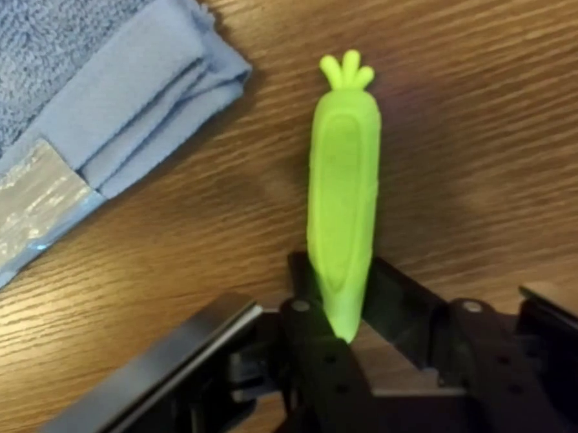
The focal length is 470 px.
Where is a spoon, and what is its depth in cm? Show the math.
Pixel: (343, 187)
Edges: (308, 194), (376, 198)
Size in pixels = √((376 − 308)² + (198 − 194)²) = 68 px
Physical size ≈ 2.0 cm
Depth = focal length × physical size ÷ size in pixels = 470 × 2.0 ÷ 68 = 13.8 cm
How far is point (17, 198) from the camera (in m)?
0.155
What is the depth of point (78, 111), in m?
0.141
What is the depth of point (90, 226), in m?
0.173
